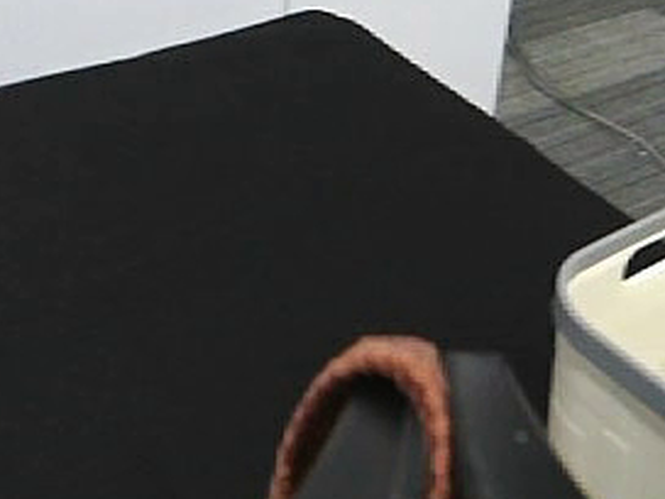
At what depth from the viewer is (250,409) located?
824 mm

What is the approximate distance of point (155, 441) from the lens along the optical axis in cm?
79.9

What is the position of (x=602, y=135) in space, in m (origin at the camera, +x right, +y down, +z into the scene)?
(0.562, -0.235, 2.470)

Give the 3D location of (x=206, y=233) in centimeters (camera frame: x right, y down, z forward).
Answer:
(-10.0, -1.3, 97.3)

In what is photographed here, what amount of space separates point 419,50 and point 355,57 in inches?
11.49

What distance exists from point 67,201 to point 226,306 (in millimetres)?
184

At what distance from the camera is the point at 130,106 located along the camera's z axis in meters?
1.122

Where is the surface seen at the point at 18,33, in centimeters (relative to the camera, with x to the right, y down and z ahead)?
(-29.1, -20.2, 113.8)

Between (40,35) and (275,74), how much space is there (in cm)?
22.3

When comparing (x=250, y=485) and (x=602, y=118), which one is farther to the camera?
(x=602, y=118)

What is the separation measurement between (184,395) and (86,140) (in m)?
0.330

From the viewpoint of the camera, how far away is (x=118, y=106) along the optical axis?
1121 millimetres

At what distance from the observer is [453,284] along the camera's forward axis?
93.9cm

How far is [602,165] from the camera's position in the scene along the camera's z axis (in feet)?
7.826

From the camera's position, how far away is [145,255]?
37.28 inches

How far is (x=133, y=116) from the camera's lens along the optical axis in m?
1.106

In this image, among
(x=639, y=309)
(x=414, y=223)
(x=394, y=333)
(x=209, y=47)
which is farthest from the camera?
(x=209, y=47)

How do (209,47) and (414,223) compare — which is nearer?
(414,223)

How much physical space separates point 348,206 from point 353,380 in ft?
2.952

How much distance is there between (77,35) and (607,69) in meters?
1.774

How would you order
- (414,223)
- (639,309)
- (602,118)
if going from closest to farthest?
(639,309), (414,223), (602,118)

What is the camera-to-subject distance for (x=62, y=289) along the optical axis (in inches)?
35.86
